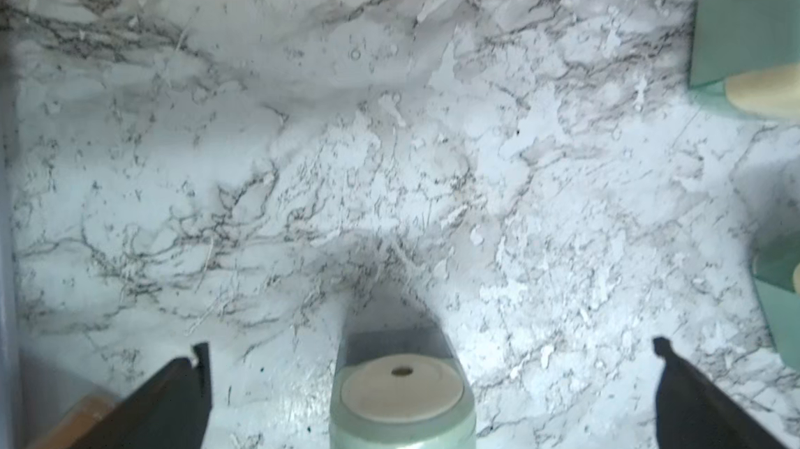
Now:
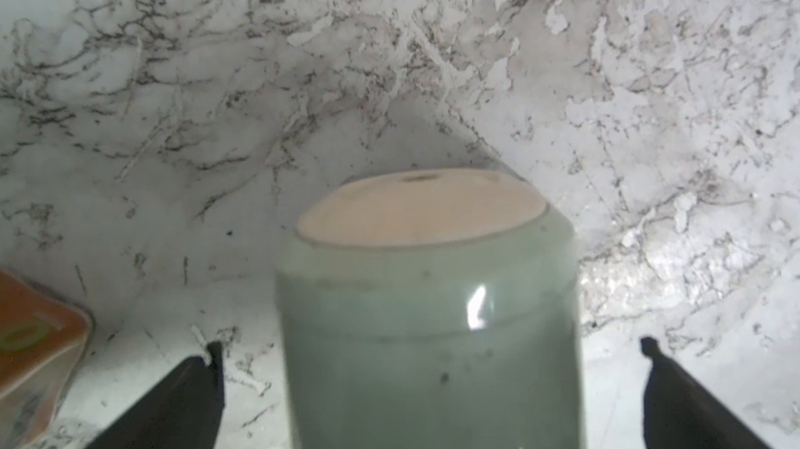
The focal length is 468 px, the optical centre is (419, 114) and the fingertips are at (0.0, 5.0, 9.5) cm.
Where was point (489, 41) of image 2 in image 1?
[436, 248]
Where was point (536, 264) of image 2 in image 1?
[460, 426]
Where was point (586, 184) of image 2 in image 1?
[490, 338]
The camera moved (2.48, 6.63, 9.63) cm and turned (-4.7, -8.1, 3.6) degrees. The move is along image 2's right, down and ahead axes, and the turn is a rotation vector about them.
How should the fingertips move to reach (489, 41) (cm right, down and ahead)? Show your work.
Same point in image 1: (436, 248)
Lens distortion: small, but non-square pixels can throw off triangulation
Estimated depth ≈ 15.0 cm
Right of the camera = (x - centre x) · depth / focal length = (489 - 419) · 15.0 / 468 = 2.2 cm
Down from the camera = (y - centre y) · depth / focal length = (41 - 114) · 15.0 / 468 = -2.3 cm
From the fingertips = (right, down, depth) - fingertips = (2.2, -2.3, 15.0) - (0.0, 5.0, 9.5) = (2.2, -7.3, 5.5) cm
Between the fingers? no
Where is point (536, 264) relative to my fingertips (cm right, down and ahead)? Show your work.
Same point in image 1: (460, 426)
Lens distortion: small, but non-square pixels can throw off triangulation
Estimated depth ≈ 10.7 cm
Right of the camera ≈ 2.7 cm
Down from the camera ≈ 3.2 cm
From the fingertips = (right, down, depth) - fingertips = (2.7, 3.2, 10.7) - (0.0, 5.0, 9.5) = (2.7, -1.8, 1.2) cm
Between the fingers? no
